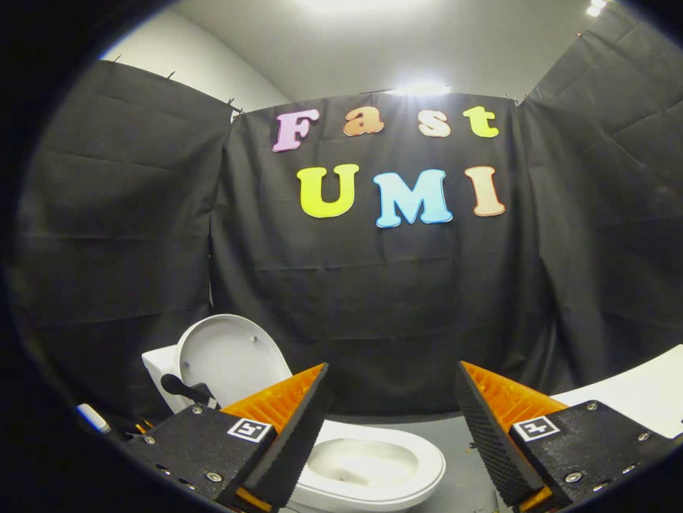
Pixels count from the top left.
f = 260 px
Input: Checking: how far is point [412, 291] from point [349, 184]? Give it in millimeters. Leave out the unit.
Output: 640
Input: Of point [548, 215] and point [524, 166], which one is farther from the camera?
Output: point [524, 166]
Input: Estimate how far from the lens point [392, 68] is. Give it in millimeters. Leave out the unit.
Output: 2104
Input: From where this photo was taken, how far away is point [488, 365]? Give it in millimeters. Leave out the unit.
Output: 932
